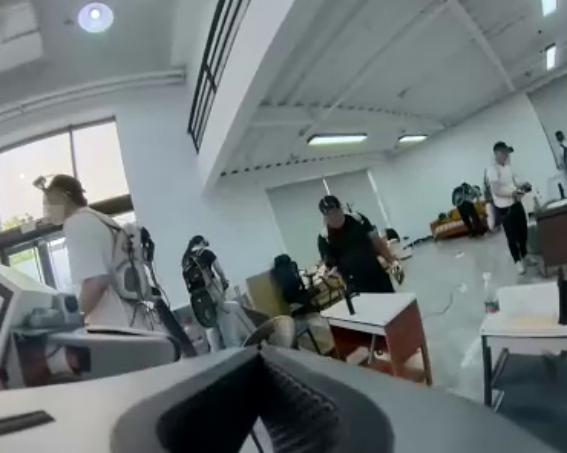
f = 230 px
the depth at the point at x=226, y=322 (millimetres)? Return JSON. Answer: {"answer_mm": 2835}
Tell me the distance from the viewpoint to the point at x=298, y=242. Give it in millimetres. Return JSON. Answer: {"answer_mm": 4536}
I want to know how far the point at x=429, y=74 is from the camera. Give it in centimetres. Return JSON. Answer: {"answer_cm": 263.8}
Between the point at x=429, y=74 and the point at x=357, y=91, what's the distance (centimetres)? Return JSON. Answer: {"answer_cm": 113.8}
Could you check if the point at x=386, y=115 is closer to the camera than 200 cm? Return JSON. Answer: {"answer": false}
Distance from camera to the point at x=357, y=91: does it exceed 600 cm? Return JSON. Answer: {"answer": false}
